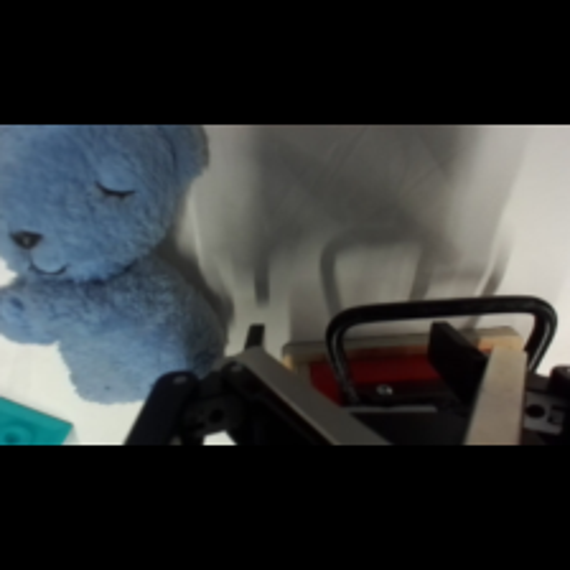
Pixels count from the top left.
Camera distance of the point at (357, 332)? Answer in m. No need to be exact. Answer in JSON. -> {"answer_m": 0.20}
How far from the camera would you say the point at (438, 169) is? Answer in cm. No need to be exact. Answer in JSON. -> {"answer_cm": 15}
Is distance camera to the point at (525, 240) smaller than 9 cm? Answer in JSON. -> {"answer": false}
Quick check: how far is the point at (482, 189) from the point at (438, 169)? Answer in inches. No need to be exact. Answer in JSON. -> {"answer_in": 1}
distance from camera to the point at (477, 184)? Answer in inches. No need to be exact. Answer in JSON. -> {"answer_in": 6}
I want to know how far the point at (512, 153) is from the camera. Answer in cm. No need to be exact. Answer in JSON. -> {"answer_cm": 15}
